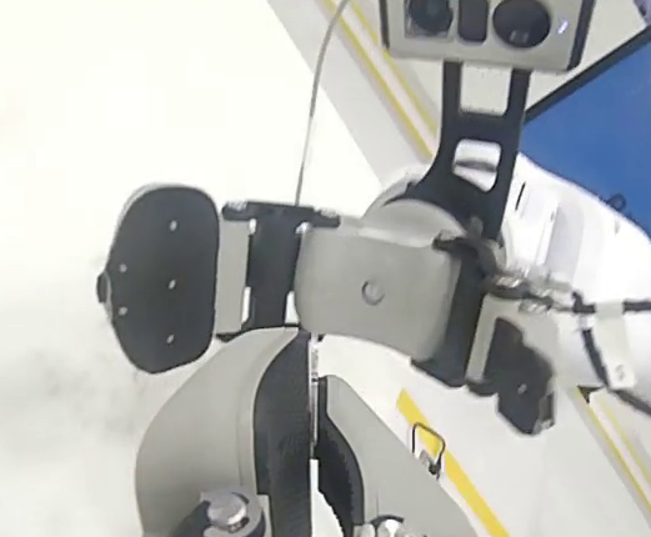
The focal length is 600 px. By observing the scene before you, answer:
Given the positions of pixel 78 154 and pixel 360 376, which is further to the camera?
pixel 360 376

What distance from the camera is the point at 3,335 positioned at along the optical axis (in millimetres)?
275

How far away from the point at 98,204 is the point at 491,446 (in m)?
2.23

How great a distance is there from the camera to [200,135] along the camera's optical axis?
48.1cm

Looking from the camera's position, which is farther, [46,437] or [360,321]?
[46,437]

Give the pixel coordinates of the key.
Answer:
[310, 397]

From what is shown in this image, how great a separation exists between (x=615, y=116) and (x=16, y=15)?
2.93 metres

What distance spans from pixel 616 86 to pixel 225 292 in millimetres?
3008

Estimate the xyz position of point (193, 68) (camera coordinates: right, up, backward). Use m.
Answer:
(-0.107, 0.160, -0.518)

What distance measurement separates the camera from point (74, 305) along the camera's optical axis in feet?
1.03

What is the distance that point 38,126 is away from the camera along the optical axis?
14.03 inches

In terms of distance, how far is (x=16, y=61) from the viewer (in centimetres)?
36.9

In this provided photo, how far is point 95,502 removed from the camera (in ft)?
0.88

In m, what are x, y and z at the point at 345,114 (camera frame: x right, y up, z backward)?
(0.081, 0.614, -2.581)

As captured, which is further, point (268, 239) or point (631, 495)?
point (631, 495)

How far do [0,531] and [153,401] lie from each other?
107 millimetres

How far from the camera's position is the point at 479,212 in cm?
25.2

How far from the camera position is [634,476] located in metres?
3.84
